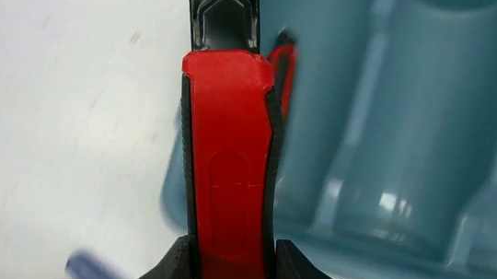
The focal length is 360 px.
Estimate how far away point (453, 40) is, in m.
0.34
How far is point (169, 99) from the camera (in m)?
0.38
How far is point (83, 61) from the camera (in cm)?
38.0
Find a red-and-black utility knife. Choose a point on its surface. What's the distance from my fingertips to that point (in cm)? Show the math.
Where the fingertips would meet: pixel (233, 248), depth ≈ 14.9 cm
Red-and-black utility knife: pixel (232, 117), depth ≈ 10.5 cm
Ahead = object depth - fingertip depth = 10.5 - 14.9 = -4.4 cm
Right of the fingertips ≈ 0.0 cm
Down from the fingertips ≈ -4.5 cm
Total distance = sqrt(ahead^2 + right^2 + down^2) = sqrt((-4.4)^2 + 0.0^2 + (-4.5)^2) = 6.3 cm
